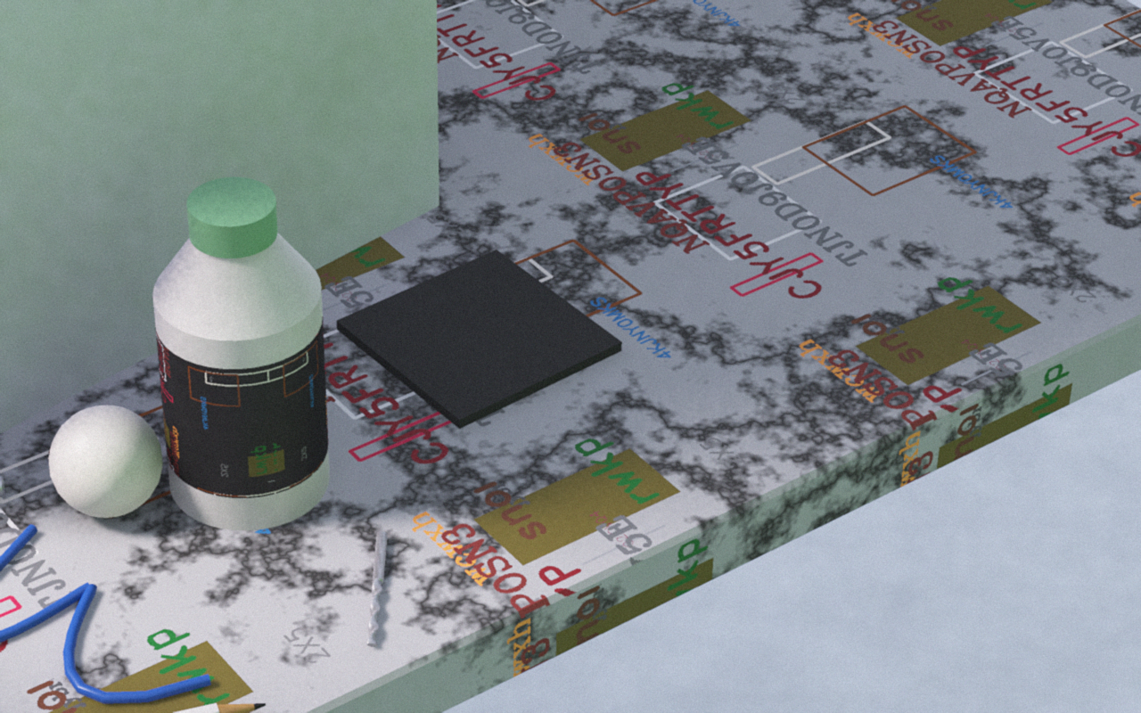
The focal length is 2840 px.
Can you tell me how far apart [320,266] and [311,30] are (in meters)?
0.109

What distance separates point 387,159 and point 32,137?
7.21 inches

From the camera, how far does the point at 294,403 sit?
983 millimetres

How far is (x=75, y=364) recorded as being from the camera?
1.061m

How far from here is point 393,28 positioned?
1.105 meters

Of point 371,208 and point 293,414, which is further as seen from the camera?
point 371,208

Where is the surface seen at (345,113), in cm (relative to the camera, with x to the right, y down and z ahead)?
(-8.8, -9.5, 110.7)

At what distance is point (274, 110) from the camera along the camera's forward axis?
1077mm

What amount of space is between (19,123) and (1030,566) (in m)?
1.491

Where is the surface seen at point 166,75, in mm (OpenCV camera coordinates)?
(-146, -102, 1028)

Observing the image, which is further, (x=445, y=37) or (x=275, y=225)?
(x=445, y=37)

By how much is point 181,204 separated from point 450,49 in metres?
0.243

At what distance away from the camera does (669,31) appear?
4.231 ft

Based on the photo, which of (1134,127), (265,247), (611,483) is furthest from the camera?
(1134,127)

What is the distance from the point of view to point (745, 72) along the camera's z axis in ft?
4.142

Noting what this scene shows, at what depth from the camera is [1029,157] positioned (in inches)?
47.68

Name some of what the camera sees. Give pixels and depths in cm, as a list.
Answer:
- bottle (242, 364): 96.4 cm

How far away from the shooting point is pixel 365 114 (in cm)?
111.6
